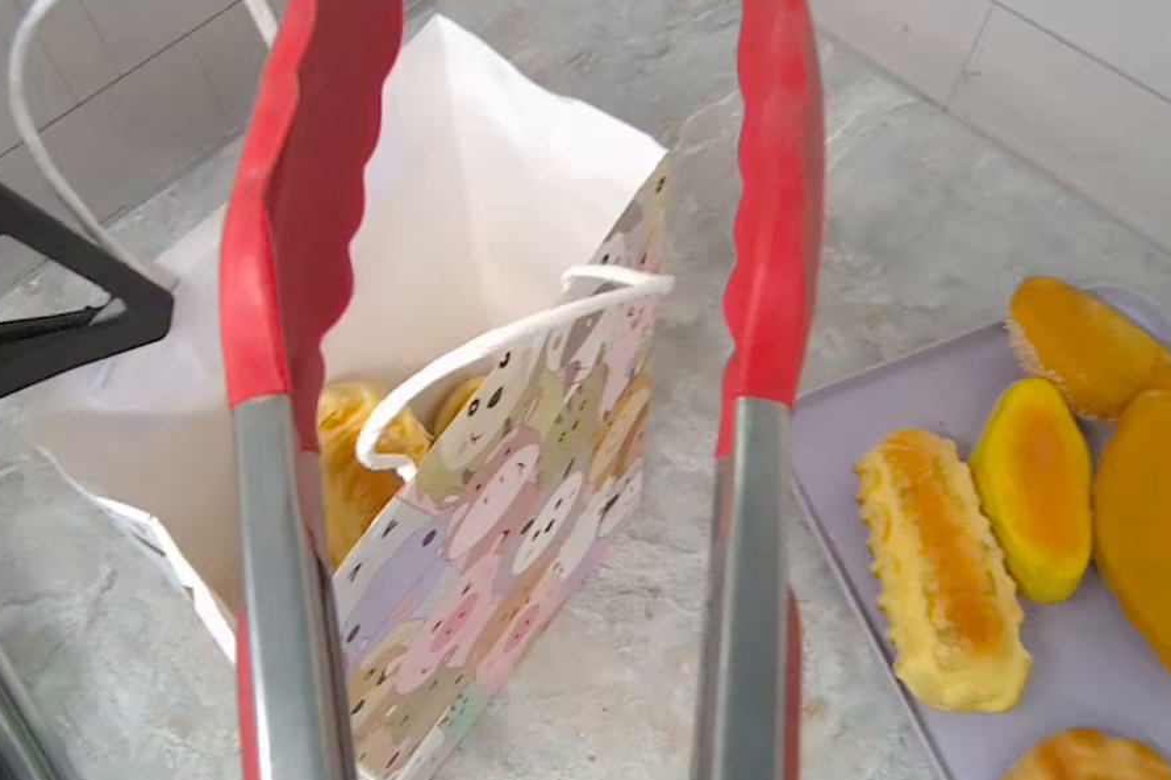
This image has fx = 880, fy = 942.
Prompt: To drag the striped roll away from the flat diamond, should I pull it leftward in the picture?
A. yes B. no
Response: A. yes

Prompt: If the gripper is at the image centre, which way, left or right, must it move in the image to reach the flat diamond?
A. right B. left
Response: A. right

Prompt: For the longest reach from an image edge to the striped roll, should the arm enter from the left or right edge?
A. left B. right
Response: A. left

